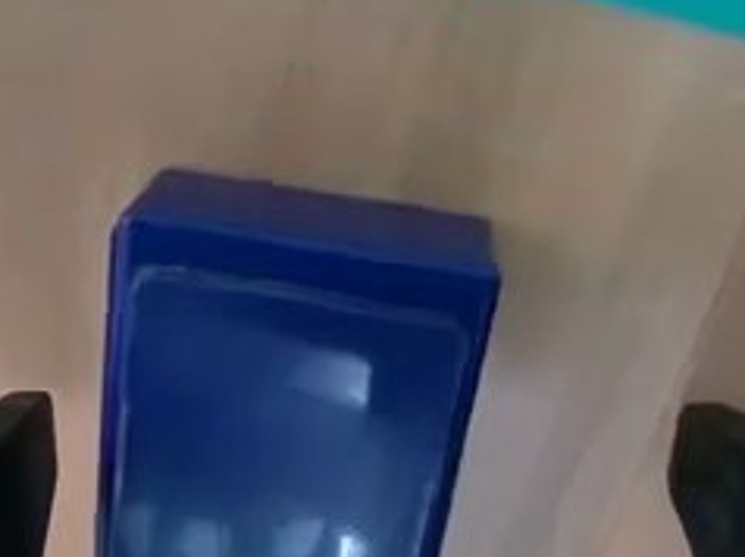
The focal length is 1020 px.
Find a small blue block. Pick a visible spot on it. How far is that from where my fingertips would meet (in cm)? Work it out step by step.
Where the fingertips would meet: pixel (372, 463), depth ≈ 11.0 cm
Small blue block: pixel (305, 301), depth ≈ 9.6 cm
Ahead = object depth − fingertip depth = 9.6 − 11.0 = -1.4 cm
Right of the fingertips ≈ -0.8 cm
Down from the fingertips ≈ -1.8 cm
Distance = √(ahead² + right² + down²) = √((-1.4)² + (-0.8)² + (-1.8)²) = 2.4 cm
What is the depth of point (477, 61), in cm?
10.0
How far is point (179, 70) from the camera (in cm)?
10.5
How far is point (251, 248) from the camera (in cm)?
9.5
